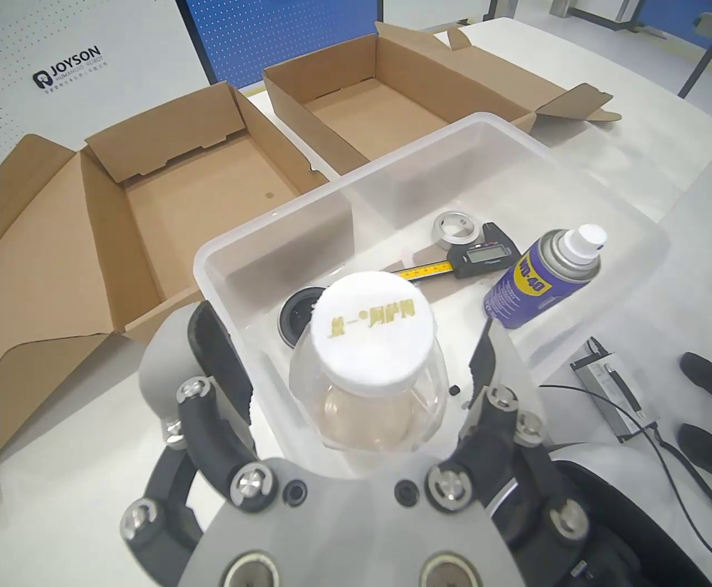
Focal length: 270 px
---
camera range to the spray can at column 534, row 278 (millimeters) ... 183
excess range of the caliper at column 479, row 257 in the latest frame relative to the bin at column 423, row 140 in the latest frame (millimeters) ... 38
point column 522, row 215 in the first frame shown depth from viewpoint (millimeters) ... 269
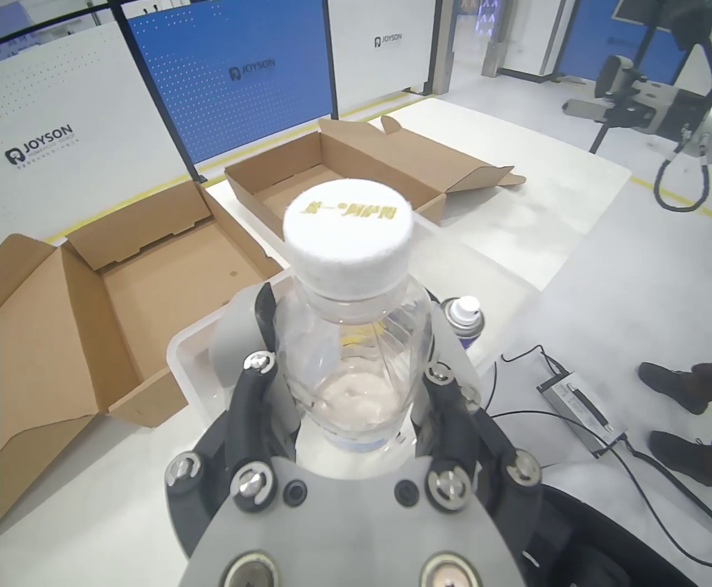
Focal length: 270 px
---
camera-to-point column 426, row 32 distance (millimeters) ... 2637
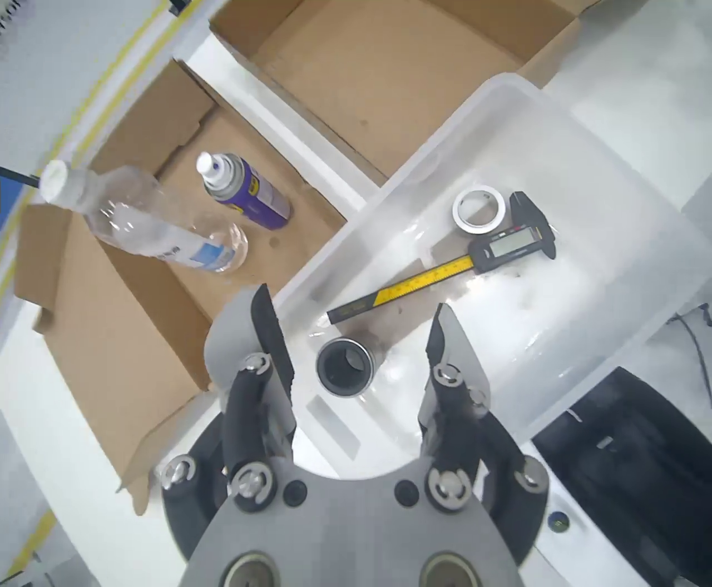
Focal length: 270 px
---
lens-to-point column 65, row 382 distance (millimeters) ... 392
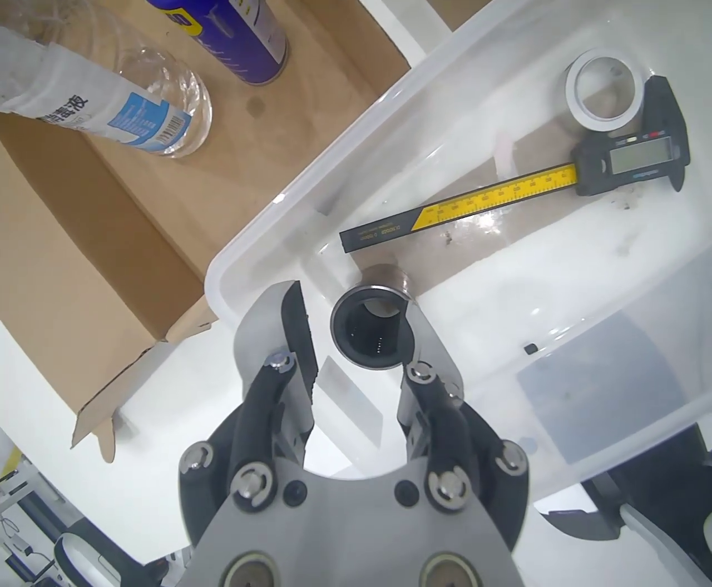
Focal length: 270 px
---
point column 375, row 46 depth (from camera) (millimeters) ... 128
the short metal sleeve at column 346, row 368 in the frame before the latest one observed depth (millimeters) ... 244
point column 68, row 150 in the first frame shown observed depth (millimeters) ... 308
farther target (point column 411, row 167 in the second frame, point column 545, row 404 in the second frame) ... point column 545, row 404 in the second frame
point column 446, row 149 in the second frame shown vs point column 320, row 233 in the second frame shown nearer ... point column 320, row 233 in the second frame shown
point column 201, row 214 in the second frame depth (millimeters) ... 460
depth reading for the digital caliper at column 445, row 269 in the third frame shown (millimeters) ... 266
